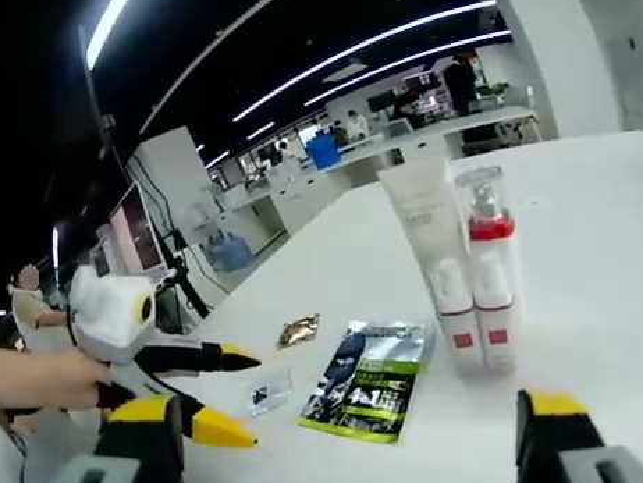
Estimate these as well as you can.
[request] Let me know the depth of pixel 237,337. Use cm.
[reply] 49.3 centimeters
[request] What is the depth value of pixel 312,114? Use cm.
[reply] 567.0 centimeters
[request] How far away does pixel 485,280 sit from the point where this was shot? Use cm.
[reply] 18.0 centimeters
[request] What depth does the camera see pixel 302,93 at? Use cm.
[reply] 540.4 centimeters
